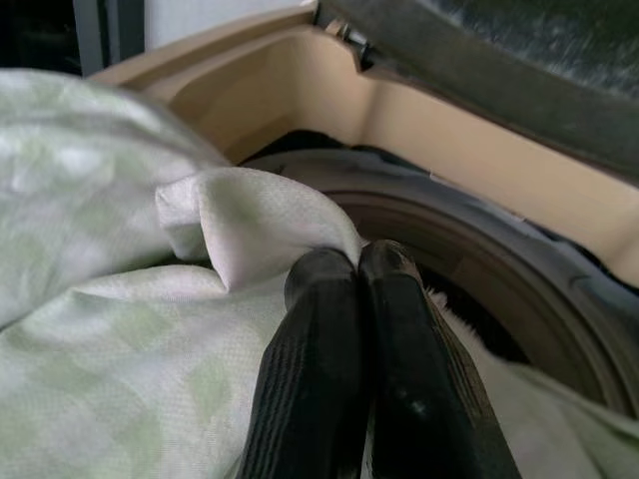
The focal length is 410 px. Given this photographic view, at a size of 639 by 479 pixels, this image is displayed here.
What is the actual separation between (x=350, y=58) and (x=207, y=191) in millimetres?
323

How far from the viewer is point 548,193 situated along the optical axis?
1.244 feet

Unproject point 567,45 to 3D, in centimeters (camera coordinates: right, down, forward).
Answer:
(19.4, -14.9, 32.0)

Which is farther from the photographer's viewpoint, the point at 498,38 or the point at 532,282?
the point at 532,282

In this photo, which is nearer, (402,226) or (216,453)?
(216,453)

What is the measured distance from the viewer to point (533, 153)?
360mm

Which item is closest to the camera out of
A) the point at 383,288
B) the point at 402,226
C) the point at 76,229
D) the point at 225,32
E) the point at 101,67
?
the point at 383,288

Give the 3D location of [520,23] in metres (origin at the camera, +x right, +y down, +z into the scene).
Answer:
(0.159, -0.169, 0.324)

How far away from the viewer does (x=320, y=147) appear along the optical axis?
42.5 centimetres

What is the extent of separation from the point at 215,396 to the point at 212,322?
0.67 inches

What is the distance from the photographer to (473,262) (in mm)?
419

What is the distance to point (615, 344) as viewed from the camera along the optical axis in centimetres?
37.7

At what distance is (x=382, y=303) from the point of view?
2.76 inches

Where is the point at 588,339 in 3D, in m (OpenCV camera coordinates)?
(0.253, 0.099, 0.385)

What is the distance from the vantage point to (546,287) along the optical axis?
1.357 feet

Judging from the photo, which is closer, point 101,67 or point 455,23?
point 455,23

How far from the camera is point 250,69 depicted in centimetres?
31.0

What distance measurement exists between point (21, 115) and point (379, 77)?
30.7 centimetres

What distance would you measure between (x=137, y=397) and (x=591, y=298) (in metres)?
0.436

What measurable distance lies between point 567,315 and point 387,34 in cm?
31.8

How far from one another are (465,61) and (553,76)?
0.230ft

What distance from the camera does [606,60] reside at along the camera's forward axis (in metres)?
0.316

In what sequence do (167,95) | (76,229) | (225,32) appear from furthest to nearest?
(225,32), (167,95), (76,229)
